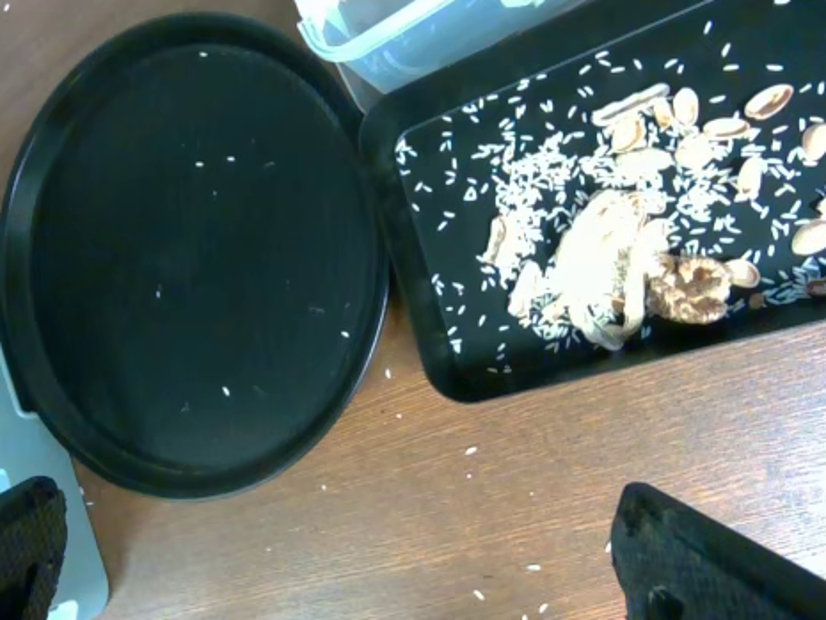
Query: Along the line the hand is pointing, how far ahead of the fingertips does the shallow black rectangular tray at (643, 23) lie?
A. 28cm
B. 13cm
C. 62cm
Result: A
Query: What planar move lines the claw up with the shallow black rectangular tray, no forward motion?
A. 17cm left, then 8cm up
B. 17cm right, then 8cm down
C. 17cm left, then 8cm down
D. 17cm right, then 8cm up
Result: D
